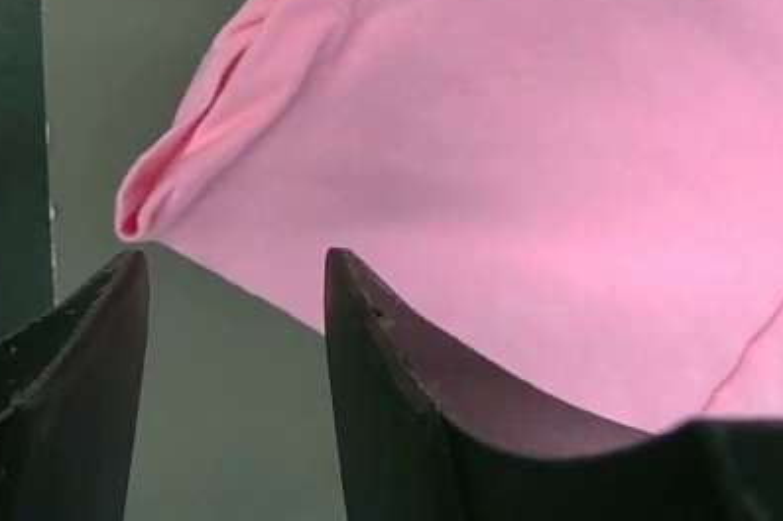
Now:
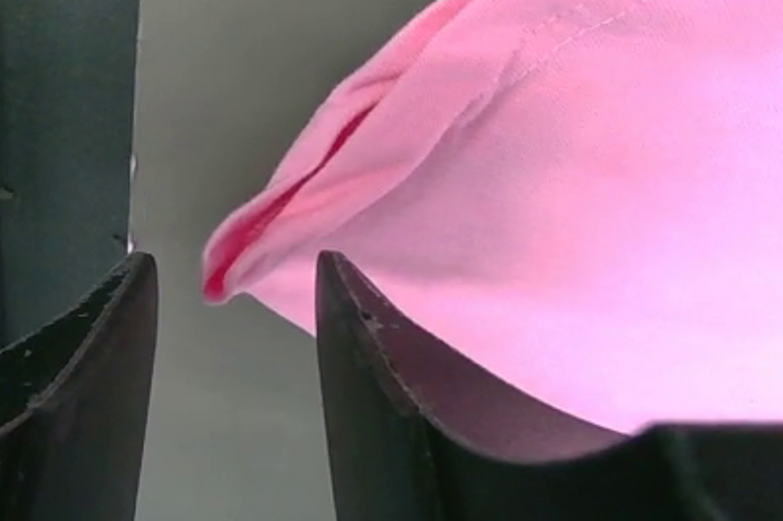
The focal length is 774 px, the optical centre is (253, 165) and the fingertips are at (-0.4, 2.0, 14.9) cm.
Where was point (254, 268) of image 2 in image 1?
[163, 204]
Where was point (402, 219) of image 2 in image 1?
[285, 147]
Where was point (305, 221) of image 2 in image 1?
[204, 156]
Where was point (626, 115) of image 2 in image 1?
[456, 34]
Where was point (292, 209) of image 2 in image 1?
[192, 146]
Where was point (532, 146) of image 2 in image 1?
[383, 72]
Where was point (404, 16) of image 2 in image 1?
out of view
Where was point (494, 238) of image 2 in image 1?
[366, 159]
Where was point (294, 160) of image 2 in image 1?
[190, 100]
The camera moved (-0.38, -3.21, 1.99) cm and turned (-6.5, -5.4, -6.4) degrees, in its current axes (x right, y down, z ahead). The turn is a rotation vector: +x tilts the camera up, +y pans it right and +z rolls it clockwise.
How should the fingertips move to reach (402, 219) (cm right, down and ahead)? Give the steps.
Same point in image 1: (285, 147)
Lens distortion: small
Without the rotation = (285, 147) rotated by (6.5, 5.4, 6.4) degrees = (366, 66)
Disparity in y = 66 − 219 = -153 px
Pixels from centre = 66 − 165 = -99 px
Depth = (focal length × move down − pixels from centre × move ahead) / disparity = (774 × (-3.21) − (-99) × 1.99) / (-153) = (-2484.54 − (-197.01)) / (-153) = -2287.53 / (-153) = 15.0 cm
Right of the camera = (x − centre x) × depth / focal length = (402 − 253) × 15.0 / 774 = 2.9 cm
Down from the camera = (y − centre y) × depth / focal length = (219 − 165) × 15.0 / 774 = 1.0 cm
Offset = (right, down, depth) − fingertips = (2.9, 1.0, 15.0) − (-0.4, 2.0, 14.9) = (3.3, -1.0, 0.1) cm
Would closing now pinch that exact spot? maybe
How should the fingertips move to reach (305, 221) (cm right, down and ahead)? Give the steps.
Same point in image 1: (204, 156)
Lens distortion: small
Without the rotation = (204, 156) rotated by (6.5, 5.4, 6.4) degrees = (283, 67)
Disparity in y = 67 − 221 = -154 px
Pixels from centre = 67 − 165 = -98 px
Depth = (focal length × move down − pixels from centre × move ahead) / disparity = (774 × (-3.21) − (-98) × 1.99) / (-154) = (-2484.54 − (-195.02)) / (-154) = -2289.52 / (-154) = 14.9 cm
Right of the camera = (x − centre x) × depth / focal length = (305 − 253) × 14.9 / 774 = 1.0 cm
Down from the camera = (y − centre y) × depth / focal length = (221 − 165) × 14.9 / 774 = 1.1 cm
Offset = (right, down, depth) − fingertips = (1.0, 1.1, 14.9) − (-0.4, 2.0, 14.9) = (1.4, -0.9, 0.0) cm
Would closing now pinch that exact spot? maybe
